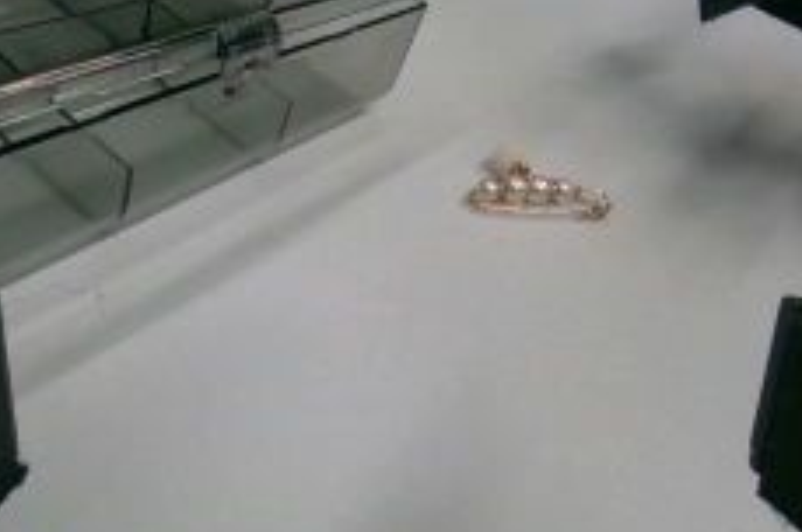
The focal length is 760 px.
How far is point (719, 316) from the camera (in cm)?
25.0
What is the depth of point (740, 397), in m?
0.225
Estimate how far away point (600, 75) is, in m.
0.358
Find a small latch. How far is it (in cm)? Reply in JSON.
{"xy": [250, 33], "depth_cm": 18.1}
